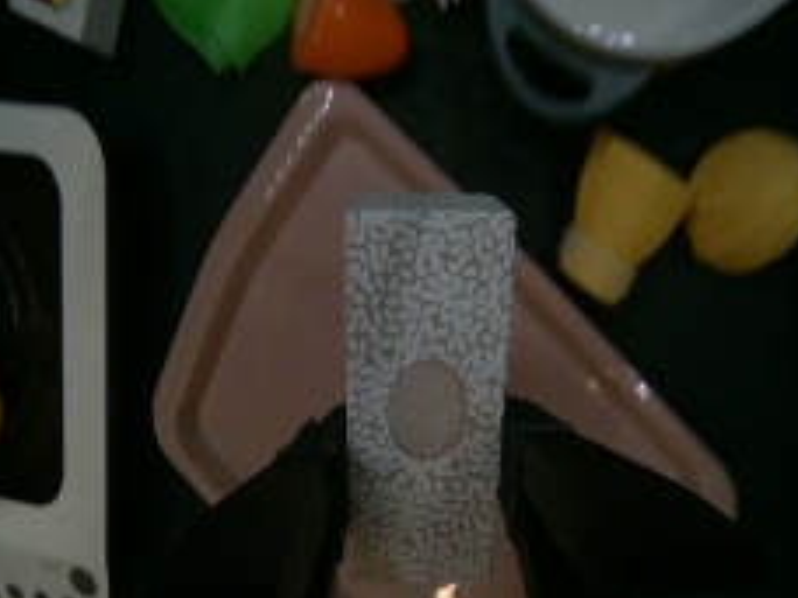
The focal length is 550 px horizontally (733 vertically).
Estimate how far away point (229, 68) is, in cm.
24.3
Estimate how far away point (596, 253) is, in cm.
20.2
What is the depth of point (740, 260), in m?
0.202
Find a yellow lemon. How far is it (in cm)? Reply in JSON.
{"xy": [754, 197], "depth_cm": 19.0}
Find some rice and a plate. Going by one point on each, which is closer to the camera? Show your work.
Rice: at (418, 386), depth ≈ 12.3 cm
Plate: at (309, 316), depth ≈ 24.5 cm
Comparison: 12.3 < 24.5
Closer to the camera: rice
